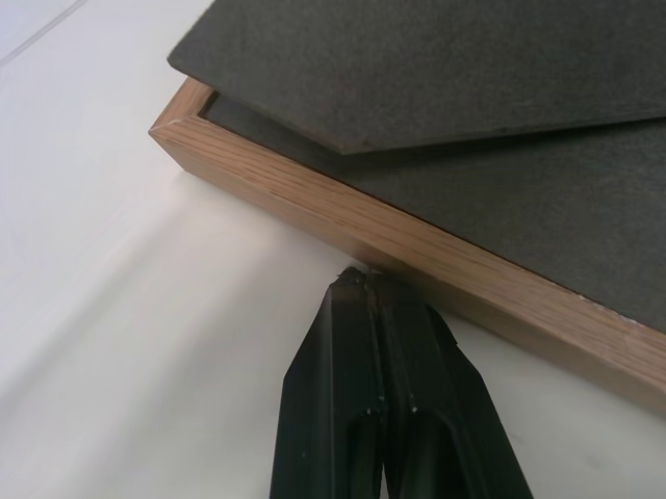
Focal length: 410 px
Need the farther of the point at <149, 290> and the point at <429, 159> from the camera.

The point at <149, 290>

Need the farther of the point at <512, 129> and the point at <302, 283> from the camera.

The point at <302, 283>

How far off is the point at <385, 221> from whoever took this picture in centimetres?

Approximately 8.1 centimetres

Estimate depth: the point at <311, 188>. (Unit: centimetres)

Approximately 8.4 centimetres

Would you say the point at <618, 35> sits under 20 centimetres away from the camera?

Yes

